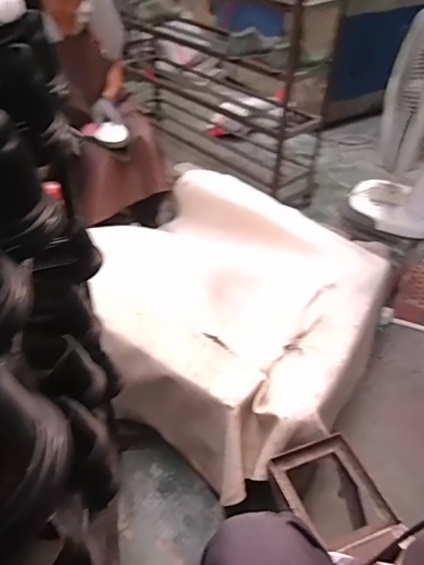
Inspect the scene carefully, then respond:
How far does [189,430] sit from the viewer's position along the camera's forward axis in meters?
1.161

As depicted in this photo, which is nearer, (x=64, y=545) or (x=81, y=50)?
(x=64, y=545)

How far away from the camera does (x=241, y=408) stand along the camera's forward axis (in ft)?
3.398

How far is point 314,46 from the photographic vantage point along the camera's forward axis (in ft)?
6.224

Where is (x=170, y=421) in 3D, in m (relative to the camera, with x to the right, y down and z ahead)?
(-0.108, 0.363, 1.194)

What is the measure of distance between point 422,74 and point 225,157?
3.773ft

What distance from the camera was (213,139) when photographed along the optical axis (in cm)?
247.5

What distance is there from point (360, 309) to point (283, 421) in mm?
424

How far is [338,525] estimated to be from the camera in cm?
123.6

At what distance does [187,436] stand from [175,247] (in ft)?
2.019

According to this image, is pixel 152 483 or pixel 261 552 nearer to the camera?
pixel 261 552

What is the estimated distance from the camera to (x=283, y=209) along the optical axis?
1608 mm

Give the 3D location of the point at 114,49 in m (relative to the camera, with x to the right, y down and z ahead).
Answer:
(-0.354, -0.835, 1.758)

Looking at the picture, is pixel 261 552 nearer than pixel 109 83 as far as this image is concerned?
Yes

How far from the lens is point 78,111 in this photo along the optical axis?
1712 millimetres

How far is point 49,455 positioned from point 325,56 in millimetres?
1950

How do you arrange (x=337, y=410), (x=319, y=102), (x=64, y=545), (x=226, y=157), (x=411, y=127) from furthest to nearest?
(x=319, y=102) > (x=226, y=157) > (x=411, y=127) > (x=337, y=410) > (x=64, y=545)

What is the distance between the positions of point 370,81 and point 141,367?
2141mm

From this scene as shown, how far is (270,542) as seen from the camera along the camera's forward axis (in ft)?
1.401

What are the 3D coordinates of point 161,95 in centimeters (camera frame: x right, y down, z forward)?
(-28.4, -101.5, 266.5)

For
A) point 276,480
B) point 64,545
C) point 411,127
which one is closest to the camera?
point 64,545

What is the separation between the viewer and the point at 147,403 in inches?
47.49

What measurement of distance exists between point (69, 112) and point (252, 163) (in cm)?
92.5
